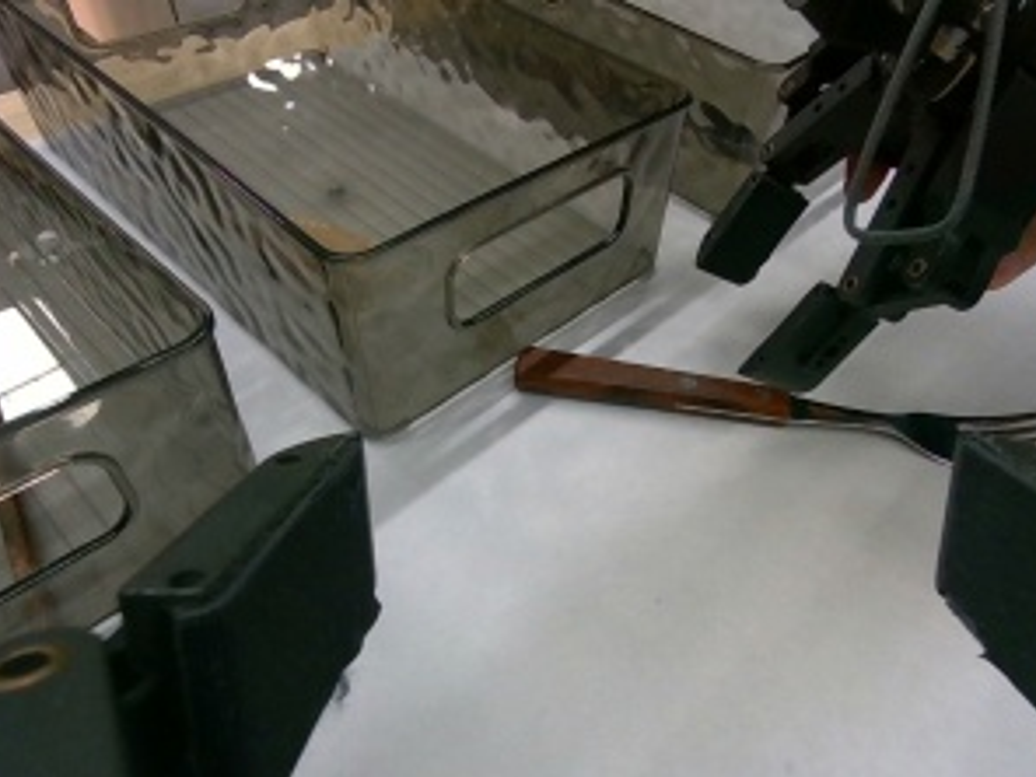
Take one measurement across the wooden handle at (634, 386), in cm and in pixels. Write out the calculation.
Actual size ≈ 9.9 cm
Edge pixels: (516, 366), (788, 412)
Size in pixels = √((788 - 516)² + (412 - 366)²) = 276 px
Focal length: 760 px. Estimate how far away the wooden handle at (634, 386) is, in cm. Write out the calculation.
Distance from the camera = focal length × actual size / size in pixels = 760 × 9.9 / 276 = 27.3 cm
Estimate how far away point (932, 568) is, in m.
0.24
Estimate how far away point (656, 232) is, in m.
0.31
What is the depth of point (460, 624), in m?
0.21
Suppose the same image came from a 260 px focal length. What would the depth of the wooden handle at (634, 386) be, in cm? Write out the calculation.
Distance from the camera = focal length × actual size / size in pixels = 260 × 9.9 / 276 = 9.3 cm
